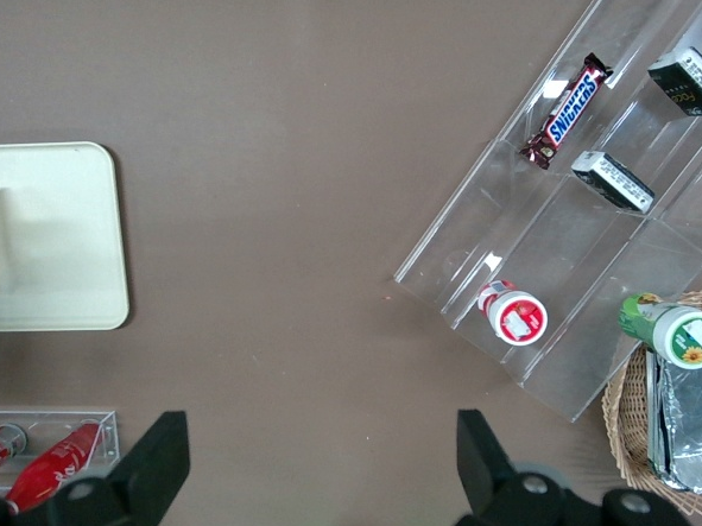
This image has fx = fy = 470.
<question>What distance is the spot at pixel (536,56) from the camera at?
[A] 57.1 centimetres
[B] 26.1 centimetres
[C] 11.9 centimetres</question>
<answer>A</answer>
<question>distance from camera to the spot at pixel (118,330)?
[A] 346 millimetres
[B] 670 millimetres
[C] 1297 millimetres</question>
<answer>B</answer>
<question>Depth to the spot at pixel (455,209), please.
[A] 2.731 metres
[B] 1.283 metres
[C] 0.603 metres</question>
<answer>C</answer>
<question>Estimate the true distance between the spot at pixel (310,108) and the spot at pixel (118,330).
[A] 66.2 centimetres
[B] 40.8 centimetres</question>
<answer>B</answer>
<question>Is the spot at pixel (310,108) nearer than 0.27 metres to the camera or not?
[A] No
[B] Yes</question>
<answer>A</answer>
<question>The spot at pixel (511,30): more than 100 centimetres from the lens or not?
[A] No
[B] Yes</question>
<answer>A</answer>
